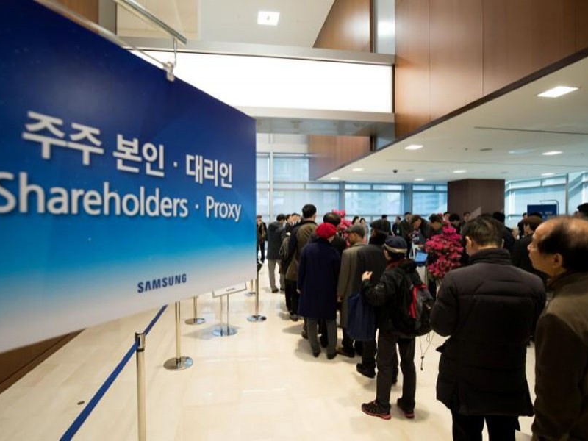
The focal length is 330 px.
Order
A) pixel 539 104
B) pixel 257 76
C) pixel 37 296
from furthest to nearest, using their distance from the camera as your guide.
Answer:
1. pixel 257 76
2. pixel 539 104
3. pixel 37 296

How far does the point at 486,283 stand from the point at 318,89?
140 inches

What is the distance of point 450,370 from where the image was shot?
70.3 inches

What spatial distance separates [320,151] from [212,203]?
10.8 meters

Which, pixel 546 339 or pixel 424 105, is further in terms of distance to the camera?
pixel 424 105

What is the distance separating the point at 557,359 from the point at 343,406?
216 centimetres

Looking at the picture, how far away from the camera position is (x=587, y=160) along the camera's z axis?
782 centimetres

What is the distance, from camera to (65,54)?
0.74 metres

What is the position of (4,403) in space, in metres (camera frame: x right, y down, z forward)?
(-2.54, 1.61, 2.89)

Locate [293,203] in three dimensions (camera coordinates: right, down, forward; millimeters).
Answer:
(-21, -722, 14461)

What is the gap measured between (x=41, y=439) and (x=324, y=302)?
2.65m

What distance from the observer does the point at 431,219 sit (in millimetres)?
5827

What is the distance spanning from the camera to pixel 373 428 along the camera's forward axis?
8.36 feet

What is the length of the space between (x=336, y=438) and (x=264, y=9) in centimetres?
1008

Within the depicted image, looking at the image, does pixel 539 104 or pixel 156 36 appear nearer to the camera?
pixel 539 104

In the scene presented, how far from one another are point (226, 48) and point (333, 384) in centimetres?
404

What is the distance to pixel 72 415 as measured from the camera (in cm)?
270

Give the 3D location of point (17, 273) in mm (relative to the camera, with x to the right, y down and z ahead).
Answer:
(-561, 107, 667)

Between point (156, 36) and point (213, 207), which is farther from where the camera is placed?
point (156, 36)

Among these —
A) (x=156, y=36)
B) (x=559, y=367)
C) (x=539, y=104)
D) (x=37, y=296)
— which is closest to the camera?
(x=37, y=296)

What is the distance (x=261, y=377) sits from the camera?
11.0ft

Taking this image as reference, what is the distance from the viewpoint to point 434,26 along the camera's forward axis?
4.15 metres

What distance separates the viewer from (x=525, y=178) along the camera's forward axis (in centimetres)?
1200
